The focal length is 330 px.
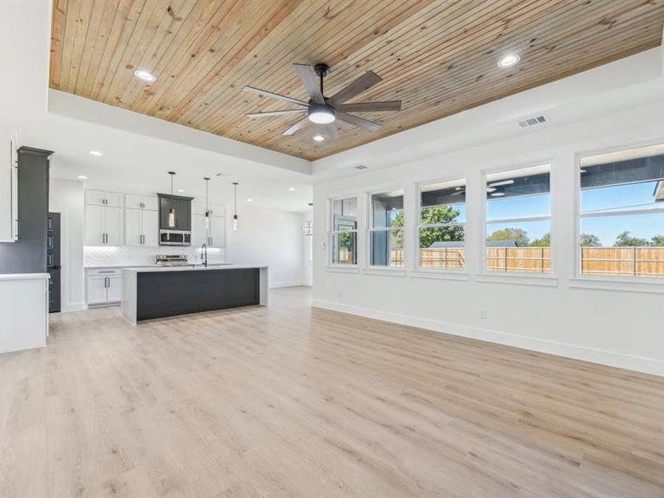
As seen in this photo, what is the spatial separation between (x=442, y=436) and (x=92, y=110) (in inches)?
196

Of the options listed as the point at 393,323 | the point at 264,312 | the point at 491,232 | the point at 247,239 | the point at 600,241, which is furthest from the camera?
the point at 247,239

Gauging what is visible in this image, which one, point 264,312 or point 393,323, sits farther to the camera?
point 264,312

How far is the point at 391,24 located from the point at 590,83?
2169mm

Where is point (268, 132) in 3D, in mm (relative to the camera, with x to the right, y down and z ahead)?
(-957, -1776, 5091)

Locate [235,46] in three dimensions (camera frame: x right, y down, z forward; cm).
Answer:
(-86, -181, 300)

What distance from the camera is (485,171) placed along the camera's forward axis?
4689 millimetres

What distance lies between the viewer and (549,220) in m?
4.11

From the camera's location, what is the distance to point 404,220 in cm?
576

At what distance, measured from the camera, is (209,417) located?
2481 mm

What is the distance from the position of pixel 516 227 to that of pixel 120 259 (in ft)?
28.3

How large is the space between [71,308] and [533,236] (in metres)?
8.59

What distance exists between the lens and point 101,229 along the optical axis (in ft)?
25.7

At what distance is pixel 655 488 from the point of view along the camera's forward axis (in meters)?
1.70

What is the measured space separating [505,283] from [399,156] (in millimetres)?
2508

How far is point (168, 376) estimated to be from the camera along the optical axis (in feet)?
10.8

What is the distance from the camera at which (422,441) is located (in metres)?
2.15

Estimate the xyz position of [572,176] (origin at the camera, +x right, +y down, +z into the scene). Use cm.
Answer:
(288, -87, 387)

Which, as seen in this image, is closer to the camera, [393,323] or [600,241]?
[600,241]

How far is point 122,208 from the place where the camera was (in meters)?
8.13

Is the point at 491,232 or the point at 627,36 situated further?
the point at 491,232

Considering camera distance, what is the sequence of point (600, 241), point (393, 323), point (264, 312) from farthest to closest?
point (264, 312)
point (393, 323)
point (600, 241)

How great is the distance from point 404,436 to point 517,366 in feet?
6.59
